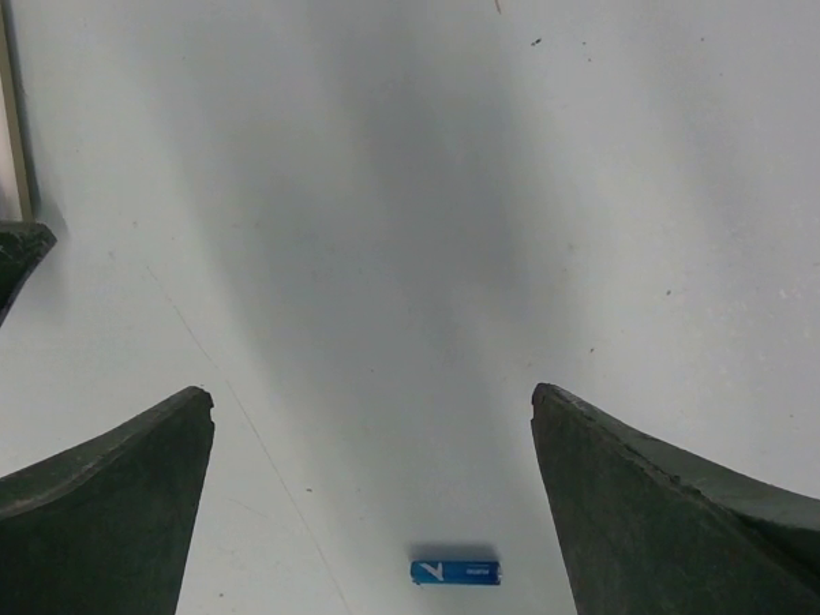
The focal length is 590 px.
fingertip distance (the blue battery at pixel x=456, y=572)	0.166 metres
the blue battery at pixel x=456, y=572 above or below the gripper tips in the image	below
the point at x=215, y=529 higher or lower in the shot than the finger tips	lower
